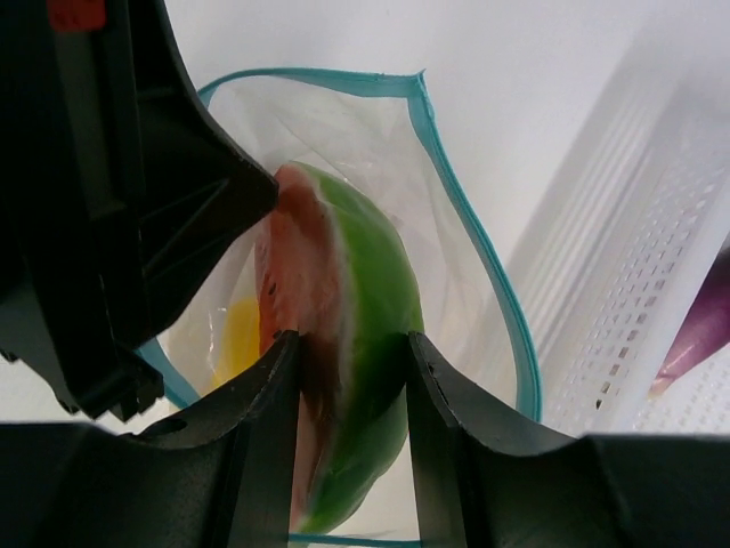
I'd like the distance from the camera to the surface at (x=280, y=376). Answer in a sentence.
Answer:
Seen from the camera, the surface at (x=280, y=376) lies at a depth of 0.100m.
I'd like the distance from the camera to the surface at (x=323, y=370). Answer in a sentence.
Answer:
Seen from the camera, the surface at (x=323, y=370) lies at a depth of 0.130m.
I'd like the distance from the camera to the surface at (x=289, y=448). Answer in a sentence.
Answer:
Seen from the camera, the surface at (x=289, y=448) lies at a depth of 0.109m.
